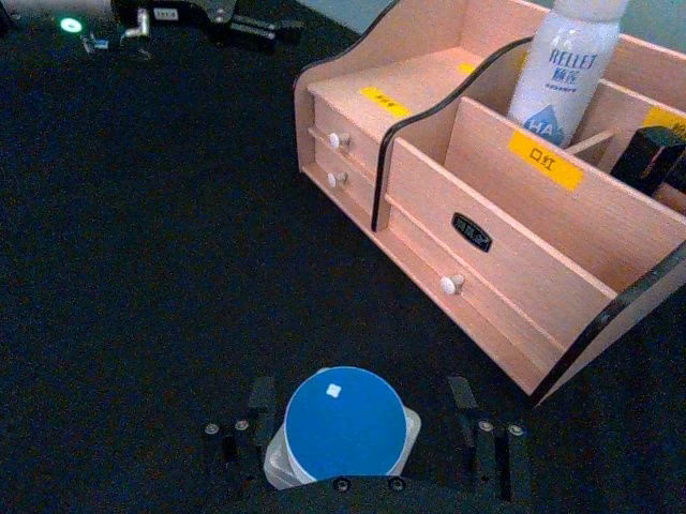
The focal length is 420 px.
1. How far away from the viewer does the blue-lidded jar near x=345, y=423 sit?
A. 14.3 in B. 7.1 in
B. 7.1 in
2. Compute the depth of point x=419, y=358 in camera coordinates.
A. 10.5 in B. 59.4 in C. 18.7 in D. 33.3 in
A. 10.5 in
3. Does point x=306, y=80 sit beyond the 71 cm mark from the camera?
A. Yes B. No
B. No
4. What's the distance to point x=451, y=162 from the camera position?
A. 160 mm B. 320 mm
B. 320 mm
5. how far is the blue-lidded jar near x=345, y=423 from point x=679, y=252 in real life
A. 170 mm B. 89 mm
A. 170 mm
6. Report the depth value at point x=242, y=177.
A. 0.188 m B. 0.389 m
B. 0.389 m
